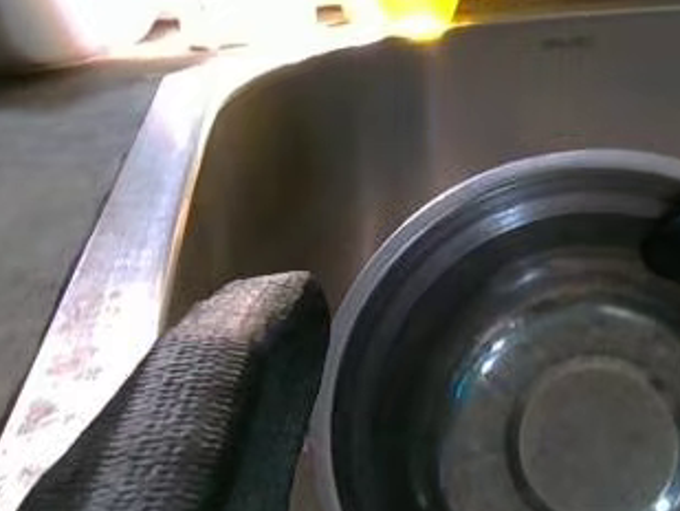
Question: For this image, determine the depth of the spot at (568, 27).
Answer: 54.1 cm

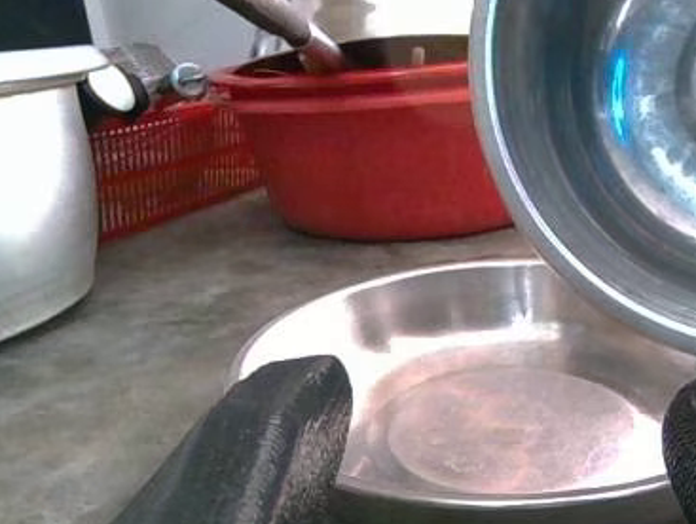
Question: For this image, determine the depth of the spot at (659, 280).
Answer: 20.5 cm

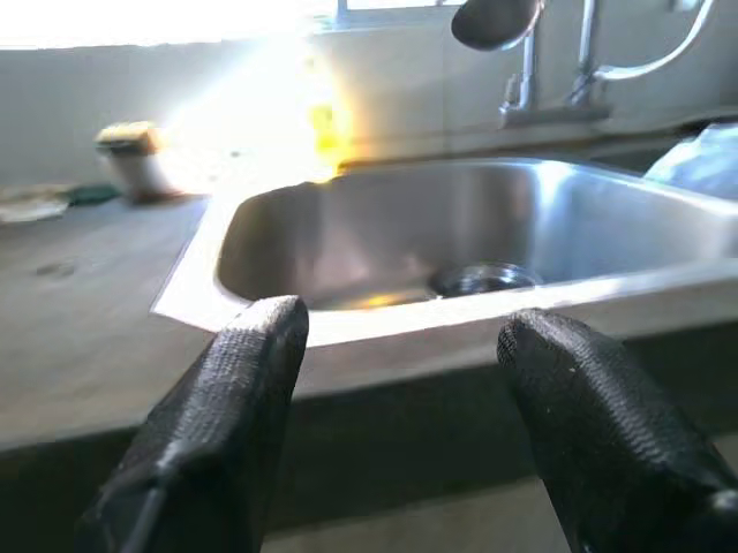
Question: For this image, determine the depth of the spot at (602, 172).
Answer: 58.1 cm

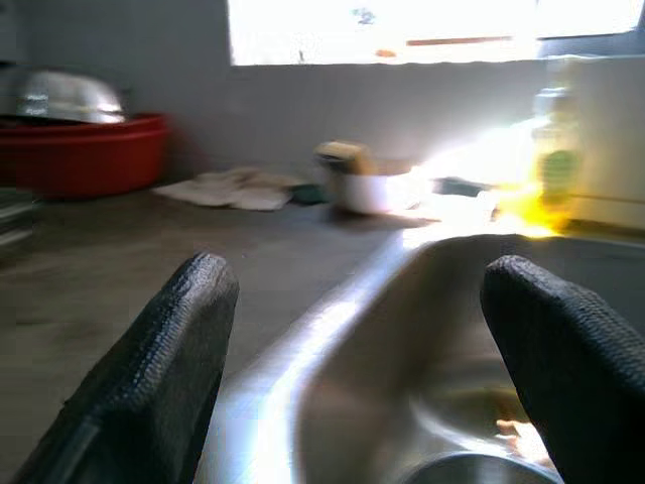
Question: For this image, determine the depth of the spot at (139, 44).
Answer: 82.1 cm

